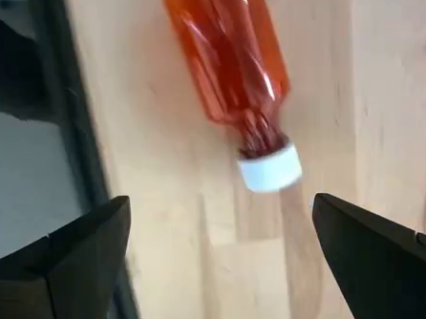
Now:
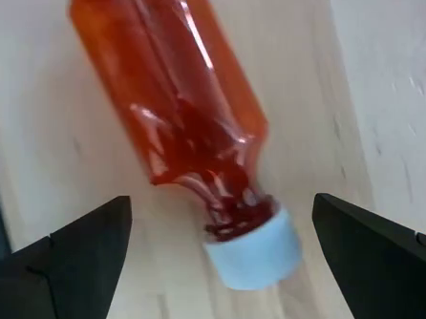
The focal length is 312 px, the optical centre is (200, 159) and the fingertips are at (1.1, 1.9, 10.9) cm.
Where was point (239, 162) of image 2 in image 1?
[269, 109]
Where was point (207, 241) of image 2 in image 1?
[238, 158]
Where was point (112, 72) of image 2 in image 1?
[187, 30]
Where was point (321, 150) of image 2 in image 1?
[325, 105]
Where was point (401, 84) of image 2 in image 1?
[392, 62]
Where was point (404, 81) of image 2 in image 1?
[394, 60]
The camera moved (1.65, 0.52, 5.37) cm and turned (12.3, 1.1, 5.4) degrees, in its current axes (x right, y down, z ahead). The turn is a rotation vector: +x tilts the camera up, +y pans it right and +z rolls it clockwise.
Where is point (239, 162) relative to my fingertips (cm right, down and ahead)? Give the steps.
In image 1: (269, 109)
Lens distortion: small
With the camera's turn undone = (269, 109) rotated by (-12.3, -1.1, -5.4) degrees = (260, 171)
Shift in x = 260 - 239 = 21 px
Pixels from centre = 260 - 200 = 60 px
Depth = (focal length · move right - pixels from centre · move ahead) / shift = (312 · 1.65 - 60 · 5.37) / 21 = (514.8 - 322.2) / 21 = 192.6 / 21 = 9.2 cm
Right of the camera = (x - centre x) · depth / focal length = (239 - 200) · 9.2 / 312 = 1.1 cm
Down from the camera = (y - centre y) · depth / focal length = (162 - 159) · 9.2 / 312 = 0.1 cm
From the fingertips = (right, down, depth) - fingertips = (1.1, 0.1, 9.2) - (1.1, 1.9, 10.9) = (0.0, -1.8, -1.7) cm
Would closing now pinch that exact spot? no
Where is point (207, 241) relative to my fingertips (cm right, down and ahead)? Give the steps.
In image 1: (238, 158)
Lens distortion: small
With the camera's turn undone = (238, 158) rotated by (-12.3, -1.1, -5.4) degrees = (236, 222)
Shift in x = 236 - 207 = 29 px
Pixels from centre = 236 - 200 = 36 px
Depth = (focal length · move right - pixels from centre · move ahead) / shift = (312 · 1.65 - 36 · 5.37) / 29 = (514.8 - 193.32) / 29 = 321.48 / 29 = 11.1 cm
Right of the camera = (x - centre x) · depth / focal length = (207 - 200) · 11.1 / 312 = 0.2 cm
Down from the camera = (y - centre y) · depth / focal length = (241 - 159) · 11.1 / 312 = 2.9 cm
From the fingertips = (right, down, depth) - fingertips = (0.2, 2.9, 11.1) - (1.1, 1.9, 10.9) = (-0.9, 1.0, 0.2) cm
Would closing now pinch that exact spot? maybe
